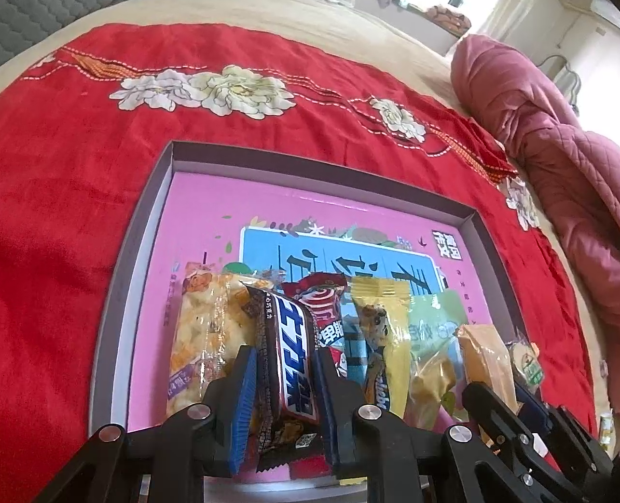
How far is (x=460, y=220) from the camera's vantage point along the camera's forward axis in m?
0.29

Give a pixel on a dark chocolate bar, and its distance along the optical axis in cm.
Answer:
(289, 373), 10.8 cm

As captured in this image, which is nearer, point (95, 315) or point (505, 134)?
point (95, 315)

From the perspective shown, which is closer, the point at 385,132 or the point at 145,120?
the point at 145,120

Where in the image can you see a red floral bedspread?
[29, 218]

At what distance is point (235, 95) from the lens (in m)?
0.29

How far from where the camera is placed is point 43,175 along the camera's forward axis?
154 mm

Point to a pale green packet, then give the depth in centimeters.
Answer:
[436, 320], 18.3 centimeters

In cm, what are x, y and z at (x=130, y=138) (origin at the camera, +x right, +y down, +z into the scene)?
(-15.1, -10.1, 20.8)

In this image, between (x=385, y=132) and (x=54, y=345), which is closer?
(x=54, y=345)

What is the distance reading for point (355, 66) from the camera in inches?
18.96

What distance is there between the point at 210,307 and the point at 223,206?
96 millimetres

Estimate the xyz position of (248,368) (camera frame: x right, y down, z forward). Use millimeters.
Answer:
(-22, 43, 101)

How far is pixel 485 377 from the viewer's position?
134 mm

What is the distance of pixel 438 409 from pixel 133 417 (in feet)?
0.55

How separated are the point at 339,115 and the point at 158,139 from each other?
207mm

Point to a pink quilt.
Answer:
[584, 180]

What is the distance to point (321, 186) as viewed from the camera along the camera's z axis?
24.4 centimetres

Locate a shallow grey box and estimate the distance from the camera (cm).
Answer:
[135,257], 14.7 cm

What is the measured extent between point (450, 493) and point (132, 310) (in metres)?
0.16

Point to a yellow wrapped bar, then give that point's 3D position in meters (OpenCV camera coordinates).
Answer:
(383,329), at (0.037, 0.038, 0.142)

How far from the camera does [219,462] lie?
0.189ft

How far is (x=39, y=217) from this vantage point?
0.14 metres
